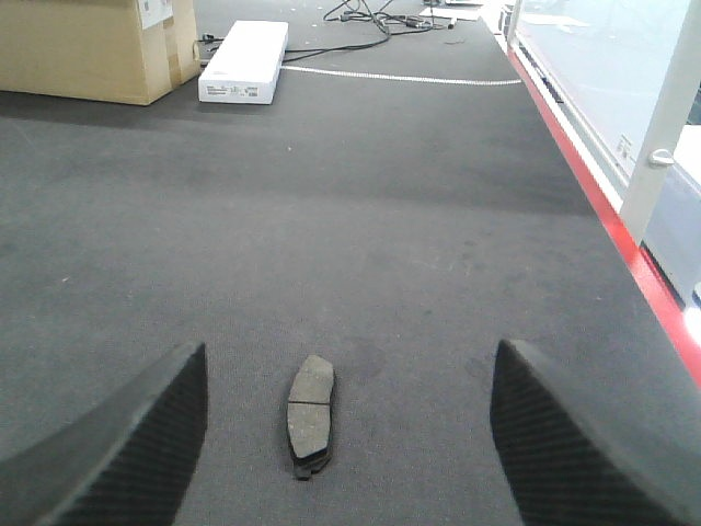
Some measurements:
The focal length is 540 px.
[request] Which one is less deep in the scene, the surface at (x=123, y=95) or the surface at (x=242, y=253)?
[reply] The surface at (x=242, y=253).
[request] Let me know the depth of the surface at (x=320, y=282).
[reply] 22.8 inches.
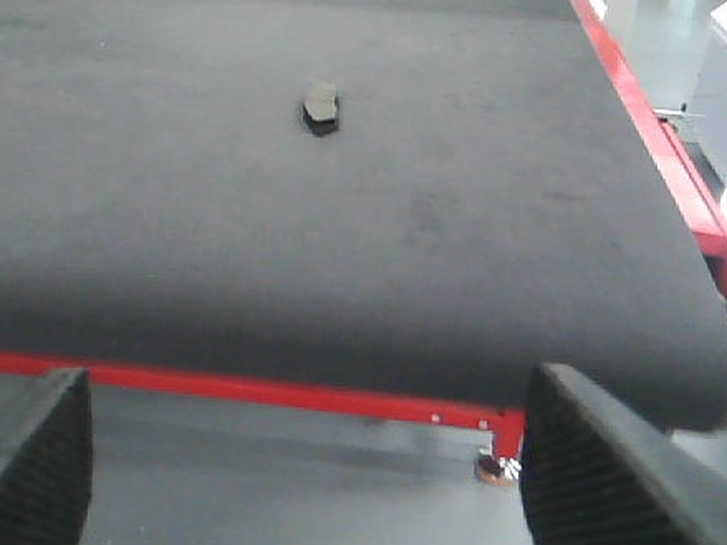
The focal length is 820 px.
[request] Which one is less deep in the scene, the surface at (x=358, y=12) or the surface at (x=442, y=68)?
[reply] The surface at (x=442, y=68).
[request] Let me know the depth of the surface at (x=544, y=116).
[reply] 34.5 inches.
